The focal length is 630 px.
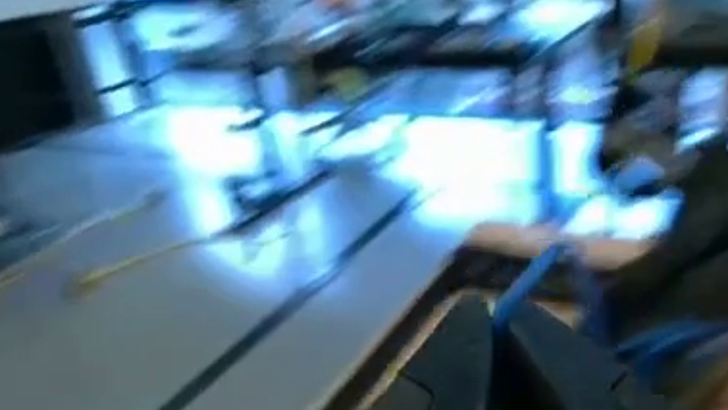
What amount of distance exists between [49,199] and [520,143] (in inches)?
104.41

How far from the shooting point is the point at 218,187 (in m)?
3.48

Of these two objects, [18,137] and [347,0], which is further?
[18,137]

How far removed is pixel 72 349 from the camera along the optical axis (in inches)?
89.93

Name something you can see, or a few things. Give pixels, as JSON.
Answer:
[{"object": "blue cord", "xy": [536, 280]}]

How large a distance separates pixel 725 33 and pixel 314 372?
1.50m

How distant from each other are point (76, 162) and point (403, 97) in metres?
2.16

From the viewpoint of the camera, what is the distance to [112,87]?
4426mm

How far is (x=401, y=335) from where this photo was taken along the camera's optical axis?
2.109ft

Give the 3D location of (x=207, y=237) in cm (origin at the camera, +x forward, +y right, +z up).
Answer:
(295.1, -71.5, -15.4)

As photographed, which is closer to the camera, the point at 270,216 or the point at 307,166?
the point at 270,216

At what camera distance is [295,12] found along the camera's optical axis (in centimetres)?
267.5

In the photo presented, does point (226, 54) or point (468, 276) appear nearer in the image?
point (468, 276)

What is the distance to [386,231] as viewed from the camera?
2.75m

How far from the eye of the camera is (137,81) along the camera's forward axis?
4476 mm

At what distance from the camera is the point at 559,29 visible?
1974 millimetres

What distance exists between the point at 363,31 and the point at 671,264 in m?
2.21

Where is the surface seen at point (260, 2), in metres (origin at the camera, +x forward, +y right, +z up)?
(2.685, -0.424, 0.846)
